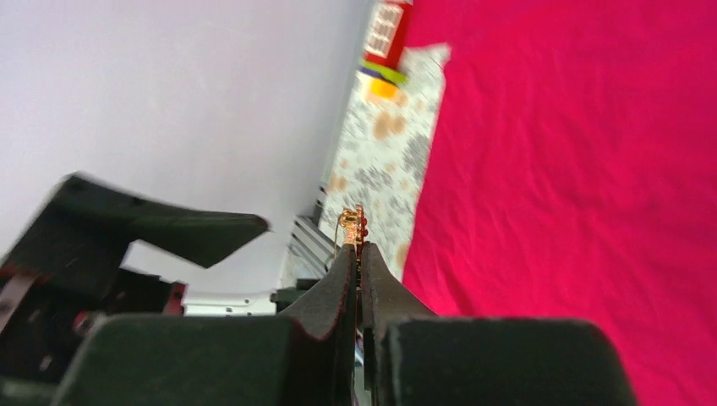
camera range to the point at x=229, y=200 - 74 cm
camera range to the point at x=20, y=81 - 52 cm
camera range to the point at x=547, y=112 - 37 cm
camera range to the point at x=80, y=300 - 21 cm
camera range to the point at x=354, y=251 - 13 cm
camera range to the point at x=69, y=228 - 21 cm
